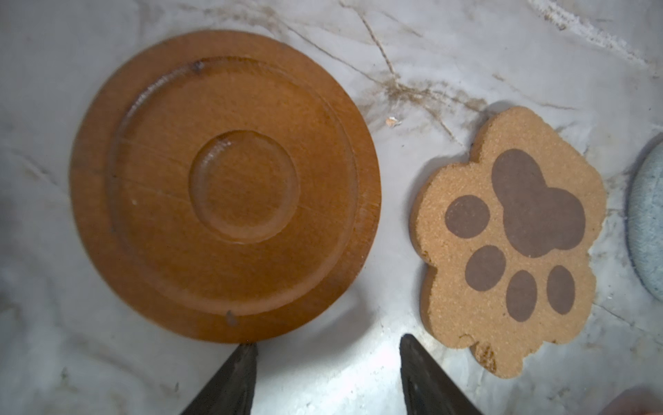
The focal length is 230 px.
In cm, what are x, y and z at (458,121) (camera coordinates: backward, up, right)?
(-11.1, 4.2, 6.2)

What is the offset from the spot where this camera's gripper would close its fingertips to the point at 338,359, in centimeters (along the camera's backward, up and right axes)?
(-0.2, -0.5, 0.5)

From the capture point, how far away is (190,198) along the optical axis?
7.7 cm

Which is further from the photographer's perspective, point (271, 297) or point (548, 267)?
point (548, 267)

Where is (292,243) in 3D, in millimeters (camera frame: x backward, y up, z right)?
(-86, -10, -13)

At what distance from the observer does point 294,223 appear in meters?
0.09

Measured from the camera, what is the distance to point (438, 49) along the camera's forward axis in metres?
0.11

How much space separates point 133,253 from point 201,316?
0.03 metres

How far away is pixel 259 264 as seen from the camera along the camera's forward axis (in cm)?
8.4

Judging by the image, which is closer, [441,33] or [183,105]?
[183,105]

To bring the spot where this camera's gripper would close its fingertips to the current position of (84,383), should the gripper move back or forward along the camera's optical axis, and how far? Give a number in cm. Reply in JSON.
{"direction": "back", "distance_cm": 1.8}

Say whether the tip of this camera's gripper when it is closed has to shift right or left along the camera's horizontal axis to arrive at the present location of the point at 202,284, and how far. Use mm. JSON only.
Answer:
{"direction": "left", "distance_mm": 43}

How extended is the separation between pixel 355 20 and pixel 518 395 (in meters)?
0.19

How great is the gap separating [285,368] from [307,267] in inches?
1.55

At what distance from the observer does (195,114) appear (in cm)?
7.7

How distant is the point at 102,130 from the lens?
0.07m

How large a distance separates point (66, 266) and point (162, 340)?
3.8 cm

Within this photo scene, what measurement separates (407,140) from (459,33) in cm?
5.7

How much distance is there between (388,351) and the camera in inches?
4.01

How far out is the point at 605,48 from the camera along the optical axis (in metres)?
0.13

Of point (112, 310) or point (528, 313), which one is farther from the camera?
point (528, 313)

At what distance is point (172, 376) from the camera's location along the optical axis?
8.3 centimetres

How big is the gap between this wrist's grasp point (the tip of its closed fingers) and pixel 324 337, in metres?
0.004

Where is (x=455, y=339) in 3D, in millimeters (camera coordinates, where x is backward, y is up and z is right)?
(-102, -51, 56)
